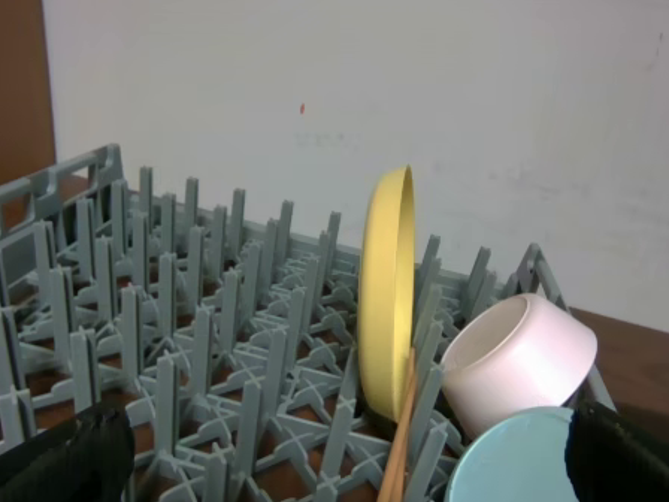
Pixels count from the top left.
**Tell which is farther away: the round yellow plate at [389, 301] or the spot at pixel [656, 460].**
round yellow plate at [389, 301]

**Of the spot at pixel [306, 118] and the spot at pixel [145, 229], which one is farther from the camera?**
spot at pixel [306, 118]

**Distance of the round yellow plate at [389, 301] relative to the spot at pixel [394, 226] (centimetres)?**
4.4

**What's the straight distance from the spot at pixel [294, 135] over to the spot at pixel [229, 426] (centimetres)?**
38.5

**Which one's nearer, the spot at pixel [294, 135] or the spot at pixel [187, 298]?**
spot at pixel [187, 298]

